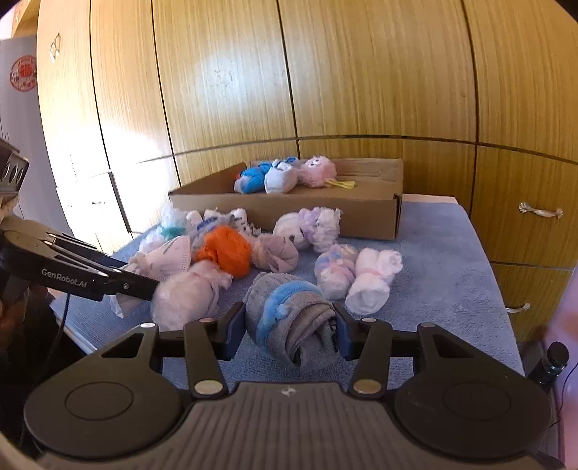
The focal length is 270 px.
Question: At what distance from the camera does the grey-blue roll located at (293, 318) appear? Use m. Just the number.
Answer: 0.108

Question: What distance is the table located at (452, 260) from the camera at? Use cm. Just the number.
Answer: 22.3

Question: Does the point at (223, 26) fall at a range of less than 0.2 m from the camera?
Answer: no

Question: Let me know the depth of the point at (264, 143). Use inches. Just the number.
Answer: 19.5

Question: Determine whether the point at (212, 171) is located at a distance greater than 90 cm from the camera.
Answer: no

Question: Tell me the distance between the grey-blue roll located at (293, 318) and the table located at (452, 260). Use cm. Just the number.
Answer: 19.9

